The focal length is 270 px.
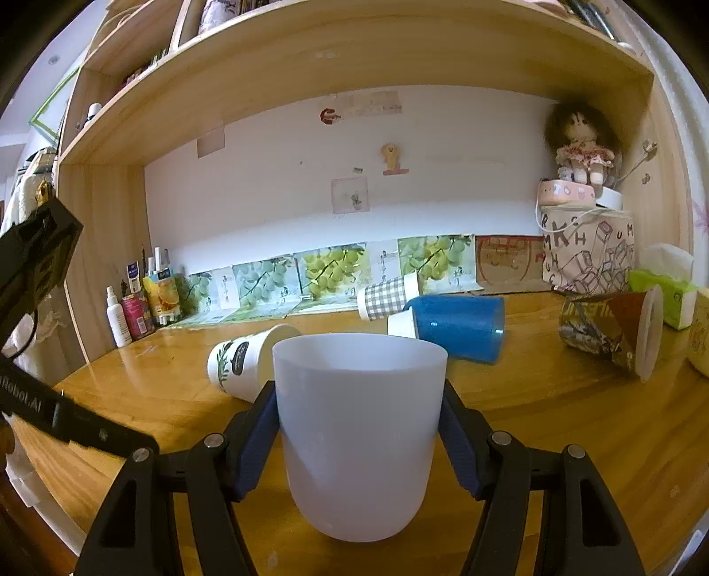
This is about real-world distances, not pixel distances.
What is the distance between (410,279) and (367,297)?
0.061 metres

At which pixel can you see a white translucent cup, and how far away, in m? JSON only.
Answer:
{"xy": [356, 425], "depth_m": 0.075}

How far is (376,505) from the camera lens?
8.1 cm

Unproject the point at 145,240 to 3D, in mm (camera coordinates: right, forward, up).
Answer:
(-560, 540, 190)

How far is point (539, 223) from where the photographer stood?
1.495 ft

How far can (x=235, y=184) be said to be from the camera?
1.652 feet

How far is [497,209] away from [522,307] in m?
0.222

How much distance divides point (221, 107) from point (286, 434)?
599 mm

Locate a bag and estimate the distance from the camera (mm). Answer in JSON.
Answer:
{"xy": [584, 252], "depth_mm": 342}

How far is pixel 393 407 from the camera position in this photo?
7.5 cm

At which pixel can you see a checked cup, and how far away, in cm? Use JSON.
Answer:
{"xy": [387, 297], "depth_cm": 34.5}

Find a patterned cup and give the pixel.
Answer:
(611,332)

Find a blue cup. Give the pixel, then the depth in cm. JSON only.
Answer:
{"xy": [451, 325], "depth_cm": 24.2}

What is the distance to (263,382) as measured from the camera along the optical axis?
0.180 metres

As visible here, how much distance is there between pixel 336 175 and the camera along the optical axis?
48.3 centimetres

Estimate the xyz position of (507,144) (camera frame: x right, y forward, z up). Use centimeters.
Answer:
(30.2, 41.9, 34.3)

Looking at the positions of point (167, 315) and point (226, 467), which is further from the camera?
point (167, 315)

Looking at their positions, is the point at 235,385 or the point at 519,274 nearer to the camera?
the point at 235,385

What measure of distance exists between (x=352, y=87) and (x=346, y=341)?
54.7cm

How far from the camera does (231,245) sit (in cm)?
54.6

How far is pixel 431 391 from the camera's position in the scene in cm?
8.3
